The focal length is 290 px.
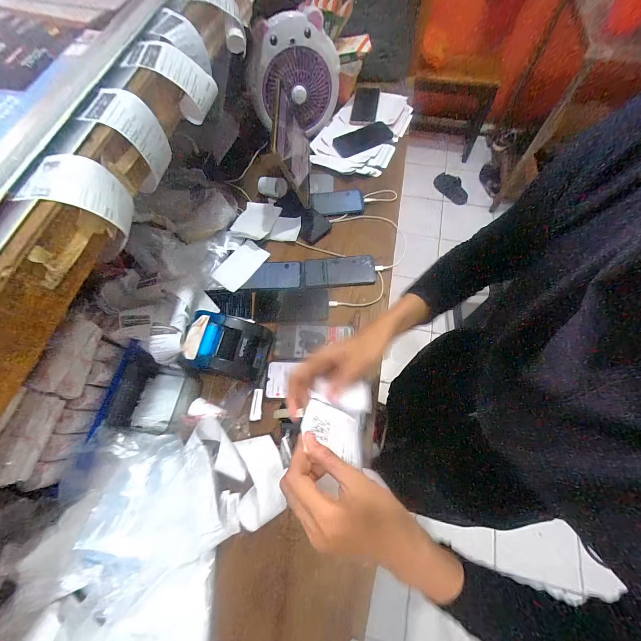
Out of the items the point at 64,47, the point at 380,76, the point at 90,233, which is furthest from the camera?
the point at 380,76

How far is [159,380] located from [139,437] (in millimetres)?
109

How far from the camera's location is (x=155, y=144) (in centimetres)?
34.9

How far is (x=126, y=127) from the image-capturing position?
31.6cm

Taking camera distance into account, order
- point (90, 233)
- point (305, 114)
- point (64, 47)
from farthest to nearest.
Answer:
point (305, 114)
point (64, 47)
point (90, 233)

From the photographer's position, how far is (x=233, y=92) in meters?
0.619

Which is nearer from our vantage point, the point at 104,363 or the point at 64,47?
the point at 64,47

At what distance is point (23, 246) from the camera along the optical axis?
0.247 meters

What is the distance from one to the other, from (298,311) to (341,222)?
0.271 m

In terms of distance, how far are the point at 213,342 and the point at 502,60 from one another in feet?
4.697

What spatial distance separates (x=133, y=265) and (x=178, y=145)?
0.285 m

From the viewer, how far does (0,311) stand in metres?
0.236

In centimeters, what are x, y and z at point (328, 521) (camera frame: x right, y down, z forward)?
(0.6, 14.5, 21.0)

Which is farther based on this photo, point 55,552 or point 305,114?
point 305,114

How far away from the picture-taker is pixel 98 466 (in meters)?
0.471

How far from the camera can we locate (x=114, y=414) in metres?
0.520

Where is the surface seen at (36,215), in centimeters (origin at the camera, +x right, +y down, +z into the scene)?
(-25.2, -9.3, 25.7)

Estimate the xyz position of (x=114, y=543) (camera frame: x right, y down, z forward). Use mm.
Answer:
(-294, 318, 415)

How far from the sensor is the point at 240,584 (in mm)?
453

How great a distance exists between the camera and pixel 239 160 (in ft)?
2.816

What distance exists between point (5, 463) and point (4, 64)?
49.4 centimetres

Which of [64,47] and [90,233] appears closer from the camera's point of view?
[90,233]

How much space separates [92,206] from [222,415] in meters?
0.392
